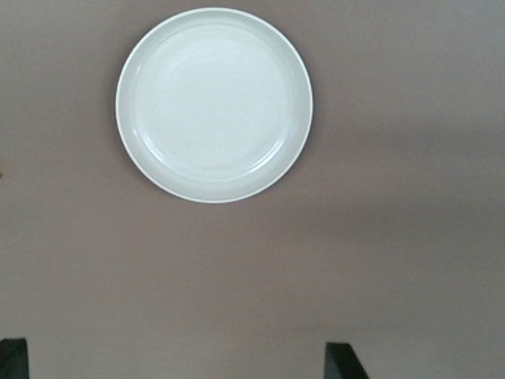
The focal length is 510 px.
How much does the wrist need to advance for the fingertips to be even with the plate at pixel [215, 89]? around 37 cm
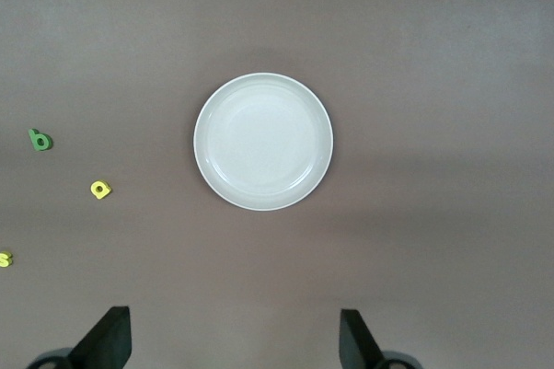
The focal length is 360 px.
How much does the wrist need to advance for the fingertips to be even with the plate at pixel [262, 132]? around 37 cm
